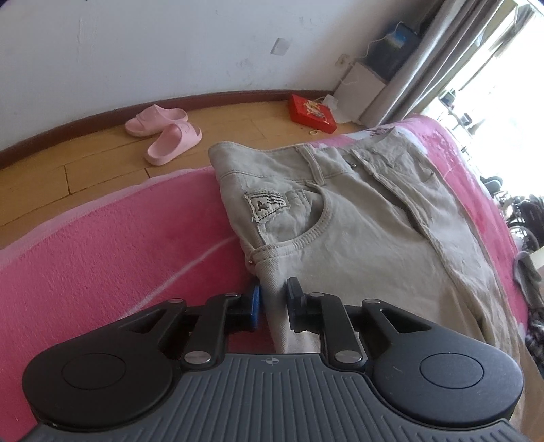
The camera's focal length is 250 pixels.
Query: Tell me the distance from the viewpoint to the pink blanket at (119,245). Answer in a sentence.
Result: The picture puts the pink blanket at (119,245) at a depth of 14.4 cm.
Query: For the spot at (302,47) and the white cabinet at (360,85), which is farther from the camera? Answer in a sentence.
Result: Out of the spot at (302,47) and the white cabinet at (360,85), the one further from the camera is the white cabinet at (360,85).
Query: Distance, the red box at (311,109) to the spot at (302,47)? Answer in a sentence.
Result: The estimated distance from the spot at (302,47) to the red box at (311,109) is 35.8 cm.
Query: Say which is nearer to the lens: the red box at (311,109) or the spot at (78,320). Answer in a sentence.
Result: Looking at the red box at (311,109) and the spot at (78,320), the camera sits closer to the spot at (78,320).
